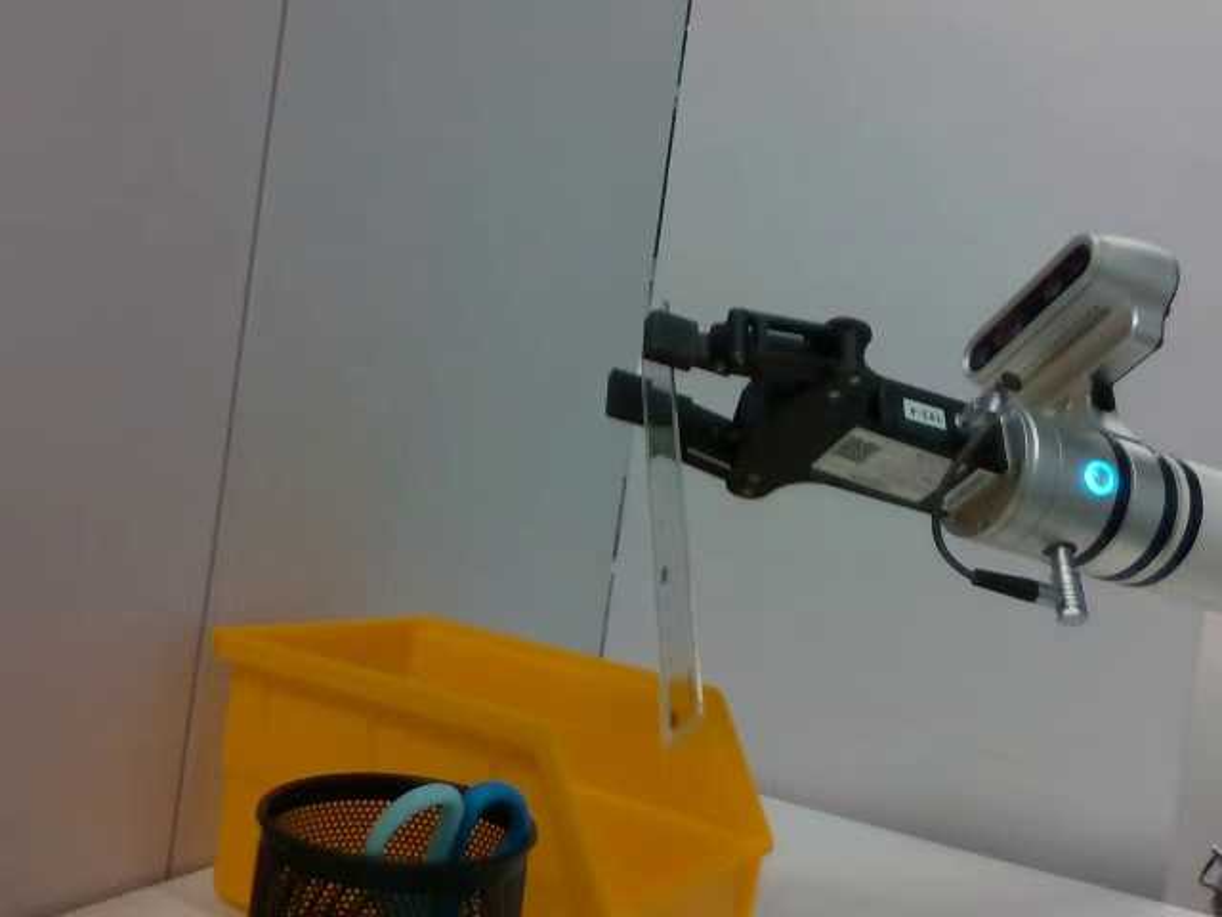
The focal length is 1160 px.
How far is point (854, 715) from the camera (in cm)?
81.7
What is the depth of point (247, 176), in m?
0.535
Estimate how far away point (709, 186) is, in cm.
88.1
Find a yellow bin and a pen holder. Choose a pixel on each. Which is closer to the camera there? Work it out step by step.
Yellow bin: pixel (652, 830), depth ~ 53.4 cm
Pen holder: pixel (312, 870), depth ~ 31.4 cm
Comparison: 31.4 < 53.4
Closer to the camera: pen holder
